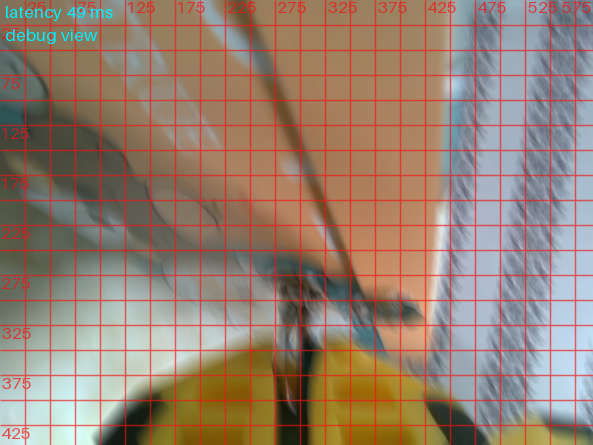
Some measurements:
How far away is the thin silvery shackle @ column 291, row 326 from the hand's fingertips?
2.4 cm.

